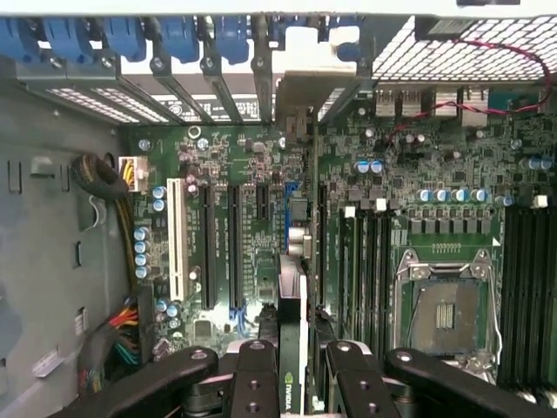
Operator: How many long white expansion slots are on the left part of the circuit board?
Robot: One
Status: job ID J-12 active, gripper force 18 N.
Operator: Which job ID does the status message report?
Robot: The status message reports job ID J-12.
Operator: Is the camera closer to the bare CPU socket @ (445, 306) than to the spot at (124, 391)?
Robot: no
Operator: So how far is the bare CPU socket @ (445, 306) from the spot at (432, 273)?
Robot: Around 0.027 m, point to point.
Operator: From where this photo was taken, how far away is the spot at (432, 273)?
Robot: It's roughly 0.253 m from the lens.
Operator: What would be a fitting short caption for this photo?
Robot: Gripper handling a card inside an open computer
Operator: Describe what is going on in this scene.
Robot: A black gripper is holding a card upright over a green circuit board inside an open metal computer case. Dark slots, small components and a square processor socket are spread across the board, with bundled cables on the left. Blue clips and metal slot covers line the top edge.
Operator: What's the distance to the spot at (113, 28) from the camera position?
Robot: Somewhere near 0.121 m.
